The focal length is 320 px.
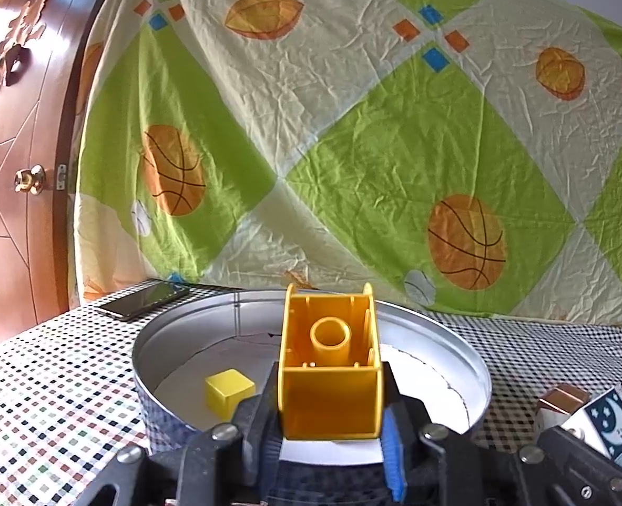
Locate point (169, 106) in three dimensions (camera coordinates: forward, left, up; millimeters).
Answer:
(498, 255, 269)

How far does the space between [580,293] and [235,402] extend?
65.4 cm

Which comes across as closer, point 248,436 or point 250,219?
point 248,436

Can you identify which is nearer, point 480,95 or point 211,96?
point 480,95

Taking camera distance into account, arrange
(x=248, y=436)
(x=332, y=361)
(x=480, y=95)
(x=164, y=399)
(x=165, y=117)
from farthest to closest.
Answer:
(x=165, y=117) > (x=480, y=95) > (x=164, y=399) > (x=332, y=361) > (x=248, y=436)

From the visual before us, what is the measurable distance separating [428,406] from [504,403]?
0.314 feet

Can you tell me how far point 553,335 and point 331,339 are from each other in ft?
1.835

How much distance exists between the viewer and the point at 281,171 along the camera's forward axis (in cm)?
51.7

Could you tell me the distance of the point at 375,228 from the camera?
512mm

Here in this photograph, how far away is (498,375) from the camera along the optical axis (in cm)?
31.4

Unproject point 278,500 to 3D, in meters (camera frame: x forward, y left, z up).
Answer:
(0.108, 0.016, -0.106)

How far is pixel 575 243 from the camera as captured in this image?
461 millimetres

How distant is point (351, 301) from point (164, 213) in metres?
0.497

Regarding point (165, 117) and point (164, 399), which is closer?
point (164, 399)

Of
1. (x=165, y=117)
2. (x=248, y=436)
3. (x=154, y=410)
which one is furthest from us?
(x=165, y=117)

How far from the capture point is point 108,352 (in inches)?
11.48

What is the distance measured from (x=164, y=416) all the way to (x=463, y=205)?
0.499 meters

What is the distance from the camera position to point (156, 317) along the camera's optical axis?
246 millimetres

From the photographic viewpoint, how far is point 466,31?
42.6cm

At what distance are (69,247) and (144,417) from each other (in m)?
0.613

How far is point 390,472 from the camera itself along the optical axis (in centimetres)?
7.0

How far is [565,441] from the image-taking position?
0.076 metres

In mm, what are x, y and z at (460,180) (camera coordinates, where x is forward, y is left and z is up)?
(472, -238, 123)
